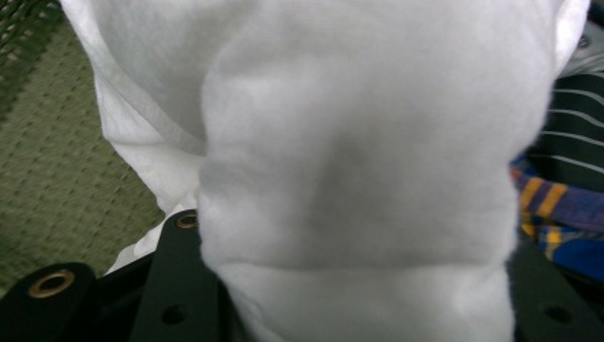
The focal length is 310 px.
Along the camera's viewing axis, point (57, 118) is 35.6 centimetres out.
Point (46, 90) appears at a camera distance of 35.9 centimetres.
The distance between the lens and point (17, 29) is 36.3 centimetres.
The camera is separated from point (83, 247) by 34.3 centimetres.
